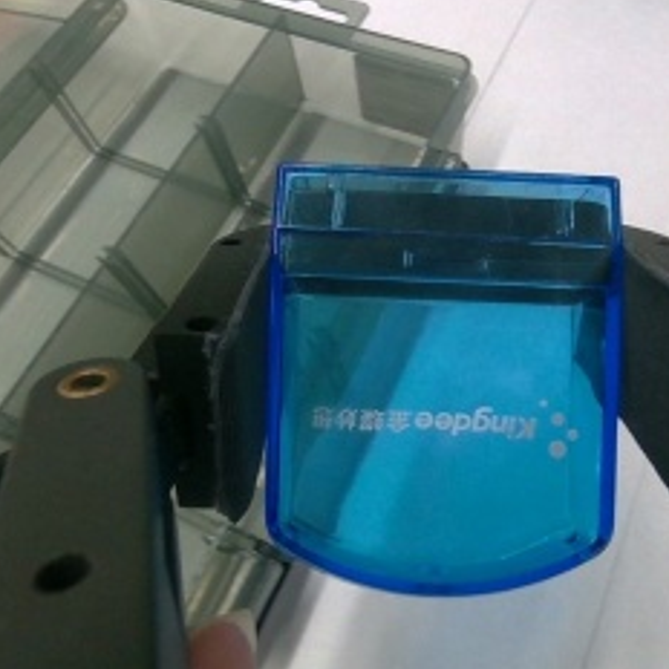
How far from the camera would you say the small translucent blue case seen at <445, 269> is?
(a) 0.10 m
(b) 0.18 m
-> a
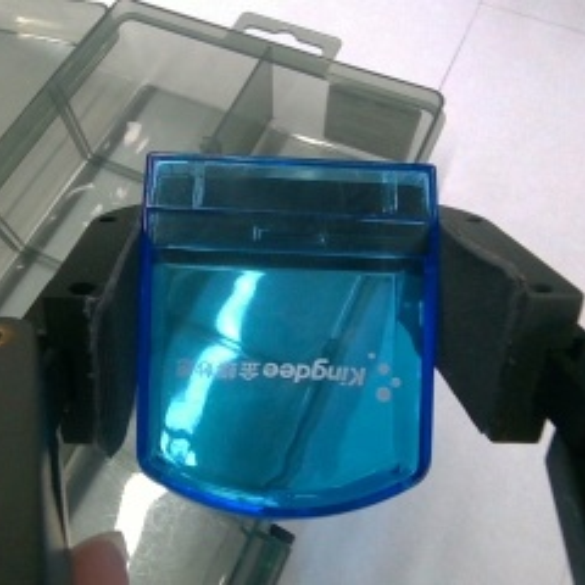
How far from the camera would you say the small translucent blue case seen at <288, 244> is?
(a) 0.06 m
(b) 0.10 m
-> b
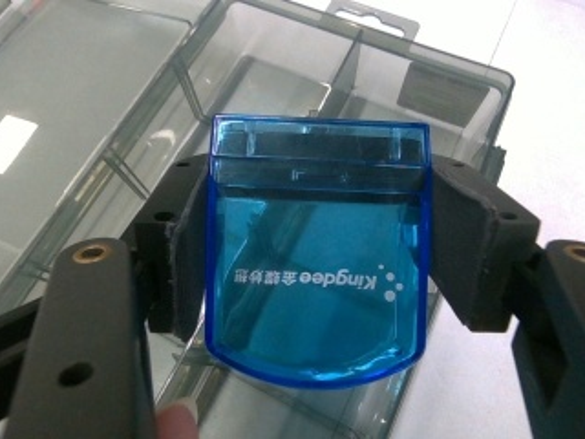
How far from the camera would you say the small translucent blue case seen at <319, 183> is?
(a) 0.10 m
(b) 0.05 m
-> a
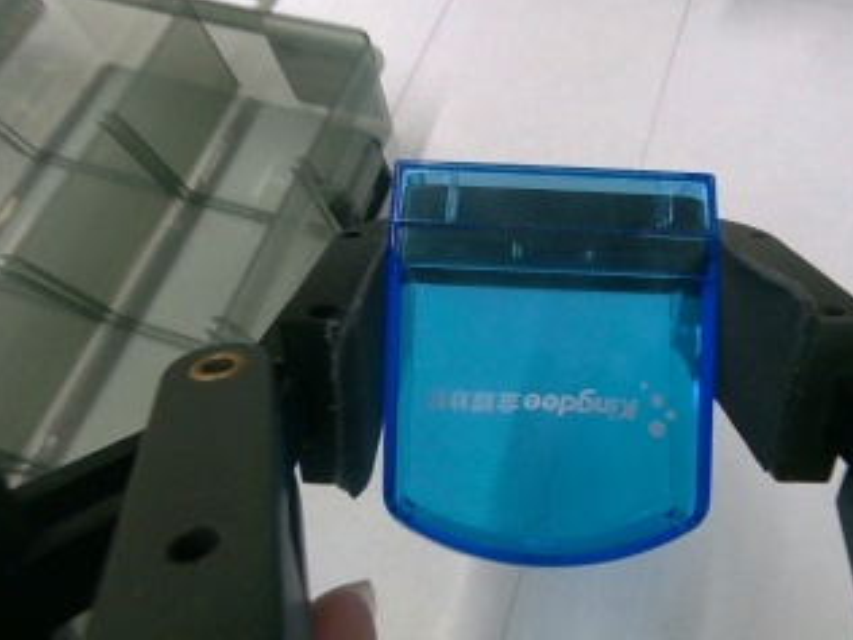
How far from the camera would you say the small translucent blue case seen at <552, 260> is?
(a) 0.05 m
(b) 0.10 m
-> b
